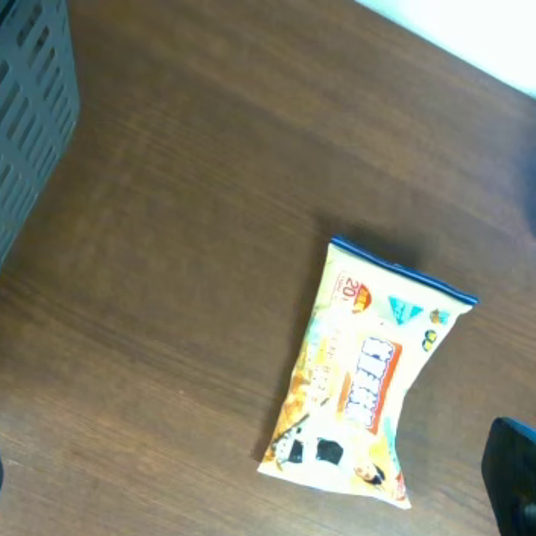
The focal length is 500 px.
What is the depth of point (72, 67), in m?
0.354
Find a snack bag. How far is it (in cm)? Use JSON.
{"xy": [387, 310], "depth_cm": 43.4}
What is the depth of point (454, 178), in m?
0.501
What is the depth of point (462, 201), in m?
0.500
